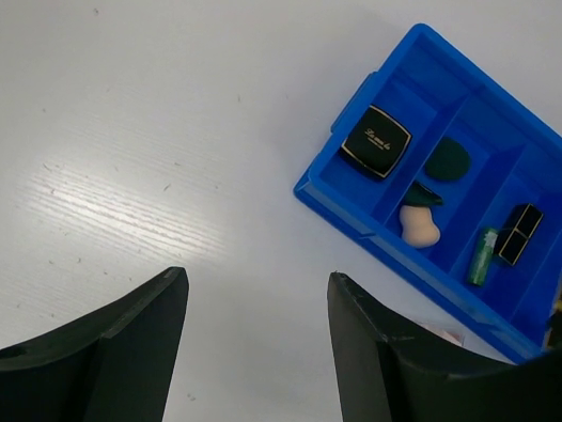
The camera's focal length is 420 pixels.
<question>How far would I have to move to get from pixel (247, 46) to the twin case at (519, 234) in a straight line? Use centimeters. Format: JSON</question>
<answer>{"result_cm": 36.6}</answer>
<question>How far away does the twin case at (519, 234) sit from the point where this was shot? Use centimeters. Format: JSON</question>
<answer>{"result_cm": 47.1}</answer>
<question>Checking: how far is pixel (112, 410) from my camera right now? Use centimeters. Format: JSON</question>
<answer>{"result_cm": 8.3}</answer>
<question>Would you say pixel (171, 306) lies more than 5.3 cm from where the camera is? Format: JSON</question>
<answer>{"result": true}</answer>
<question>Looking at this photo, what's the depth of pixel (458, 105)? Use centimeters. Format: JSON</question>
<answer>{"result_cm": 44.0}</answer>
